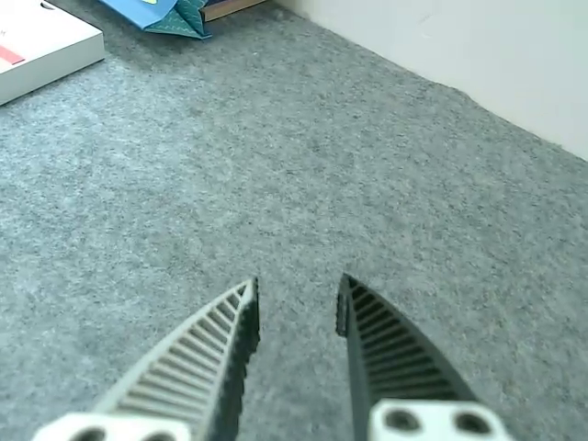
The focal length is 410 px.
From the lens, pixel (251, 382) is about 19.2 cm away.
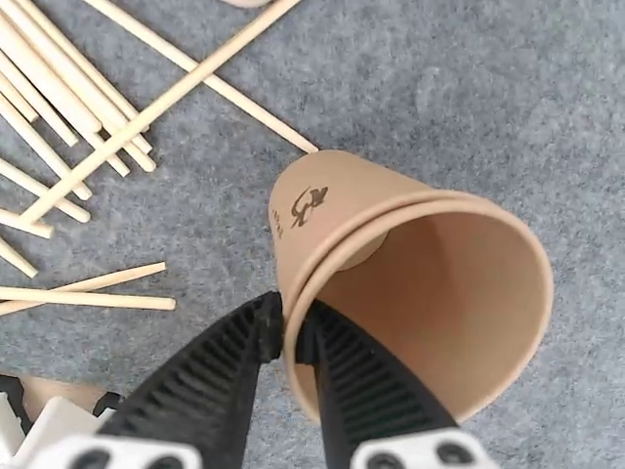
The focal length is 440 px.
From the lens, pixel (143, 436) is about 7.8 cm away.
